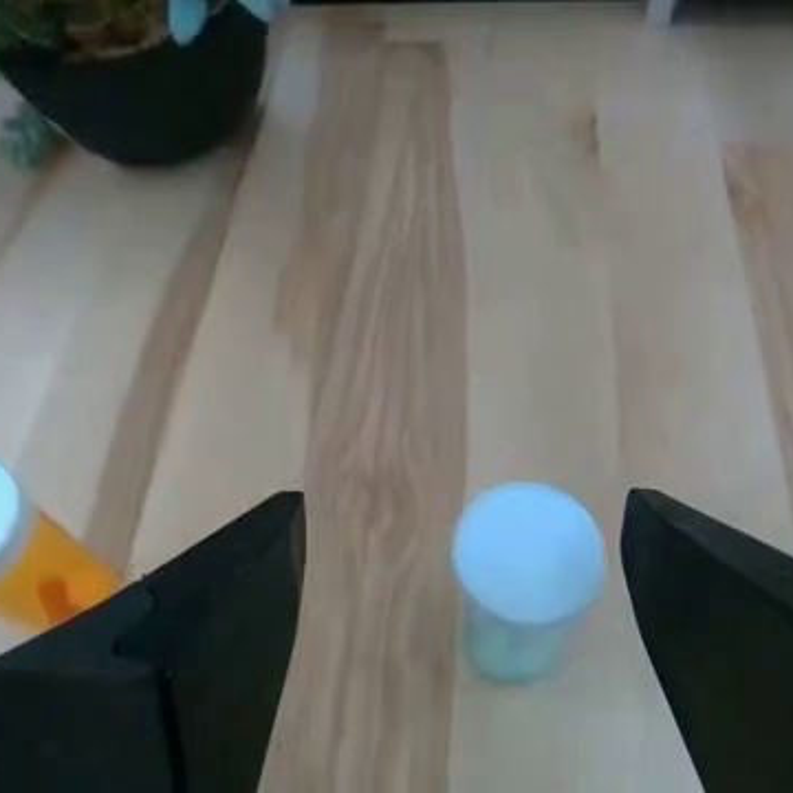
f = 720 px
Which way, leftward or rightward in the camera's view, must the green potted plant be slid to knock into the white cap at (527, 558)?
Rightward.
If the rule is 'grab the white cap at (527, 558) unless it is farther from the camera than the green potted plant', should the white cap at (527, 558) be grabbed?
Yes.
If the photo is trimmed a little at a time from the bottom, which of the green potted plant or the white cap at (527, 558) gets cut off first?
The white cap.
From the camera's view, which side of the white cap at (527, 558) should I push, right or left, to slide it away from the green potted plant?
Left.
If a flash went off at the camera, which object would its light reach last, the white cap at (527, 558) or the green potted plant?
The green potted plant.
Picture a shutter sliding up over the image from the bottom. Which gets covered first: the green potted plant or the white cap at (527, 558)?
The white cap.
